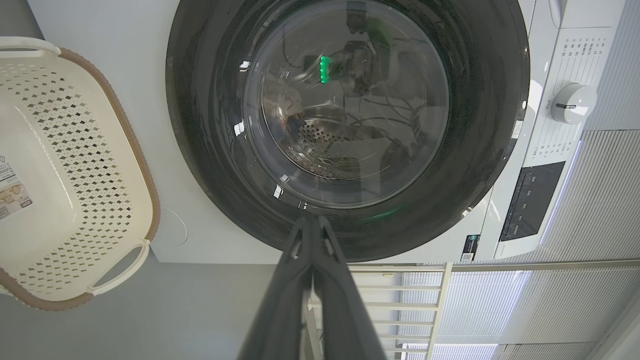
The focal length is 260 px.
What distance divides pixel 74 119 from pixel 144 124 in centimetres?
8.7

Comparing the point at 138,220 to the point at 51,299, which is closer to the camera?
the point at 51,299

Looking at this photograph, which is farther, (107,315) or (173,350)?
(173,350)

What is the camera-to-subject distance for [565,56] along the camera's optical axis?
297 millimetres

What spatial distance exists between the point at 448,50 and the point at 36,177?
573 millimetres

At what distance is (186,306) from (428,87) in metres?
0.745

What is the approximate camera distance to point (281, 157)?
0.398 metres

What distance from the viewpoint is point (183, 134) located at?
34.4 cm

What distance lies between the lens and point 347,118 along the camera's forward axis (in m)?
0.366

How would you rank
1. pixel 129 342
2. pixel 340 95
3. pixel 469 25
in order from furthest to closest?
pixel 129 342, pixel 340 95, pixel 469 25

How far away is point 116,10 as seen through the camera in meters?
0.307

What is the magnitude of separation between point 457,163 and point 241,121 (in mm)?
299

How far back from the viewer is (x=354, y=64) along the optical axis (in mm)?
333

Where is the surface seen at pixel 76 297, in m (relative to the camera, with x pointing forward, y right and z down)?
(0.278, -0.280, 0.135)

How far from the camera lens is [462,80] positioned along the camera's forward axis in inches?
11.69

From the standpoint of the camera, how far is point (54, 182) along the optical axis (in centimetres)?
36.3

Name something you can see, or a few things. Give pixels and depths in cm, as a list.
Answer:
- dial [571,102]: 31.3 cm

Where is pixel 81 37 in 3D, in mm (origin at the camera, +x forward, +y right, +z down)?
(327, -327, -195)
